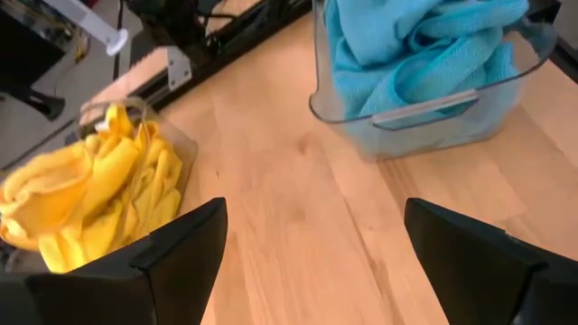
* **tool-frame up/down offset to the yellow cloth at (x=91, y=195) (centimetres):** down 9.3
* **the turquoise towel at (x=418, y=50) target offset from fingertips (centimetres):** right 8.8, then up 6.2, then forward 14.5
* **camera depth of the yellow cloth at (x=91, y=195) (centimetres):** 33.8
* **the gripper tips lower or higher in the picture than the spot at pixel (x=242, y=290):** higher
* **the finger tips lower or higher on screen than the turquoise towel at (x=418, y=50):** lower
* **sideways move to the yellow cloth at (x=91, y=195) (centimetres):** left 24.4
